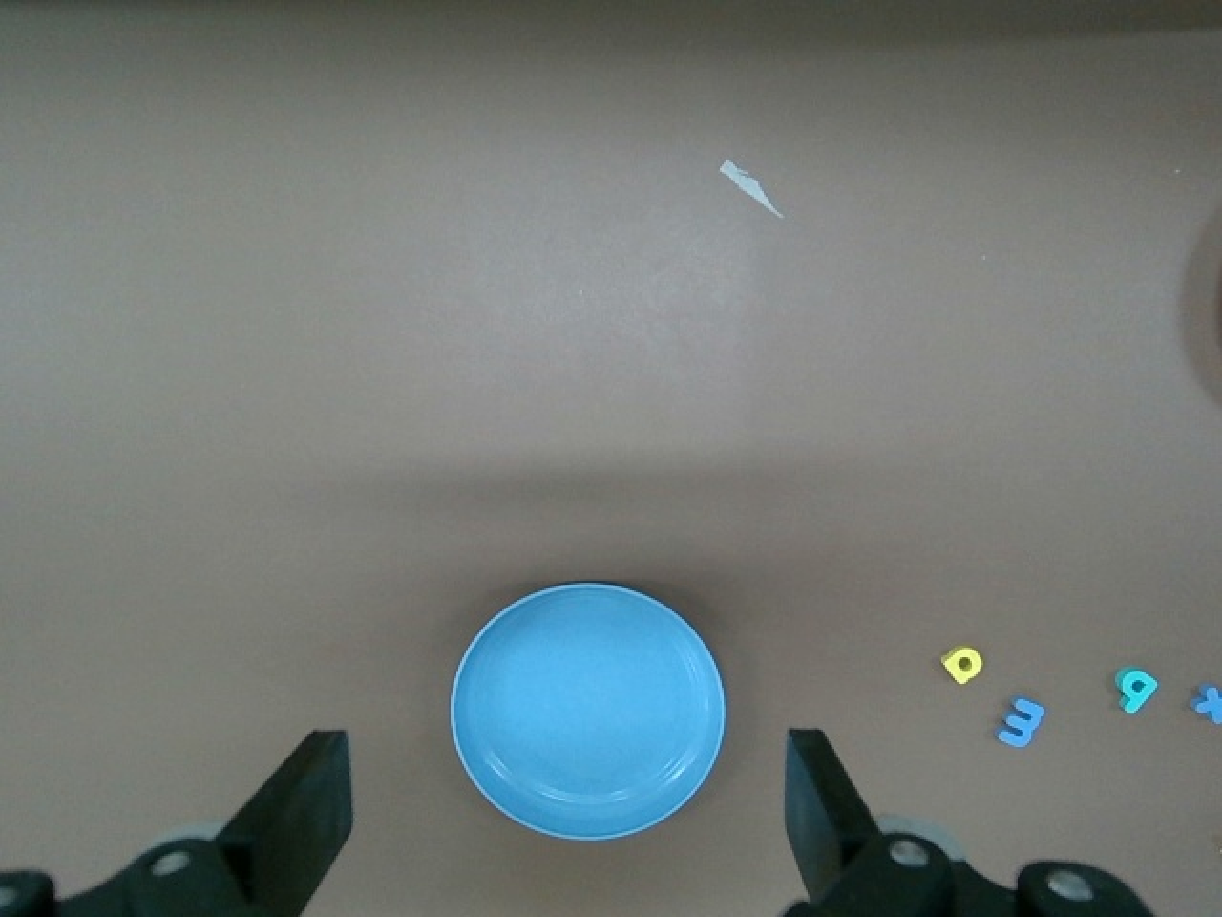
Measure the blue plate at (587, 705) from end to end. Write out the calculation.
True size ≈ 19.4 cm
Opposite edges: (495, 618), (681, 804)
Apparent size = √((681 − 495)² + (804 − 618)²) = 263 px
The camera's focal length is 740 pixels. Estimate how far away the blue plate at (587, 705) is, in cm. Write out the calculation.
Depth = focal length × true size ÷ apparent size = 740 × 19.4 ÷ 263 = 54.6 cm
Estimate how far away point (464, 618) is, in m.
0.549
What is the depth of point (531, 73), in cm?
49.9
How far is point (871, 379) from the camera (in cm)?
52.7
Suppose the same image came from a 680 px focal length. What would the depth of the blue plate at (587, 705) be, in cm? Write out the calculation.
Depth = focal length × true size ÷ apparent size = 680 × 19.4 ÷ 263 = 50.2 cm
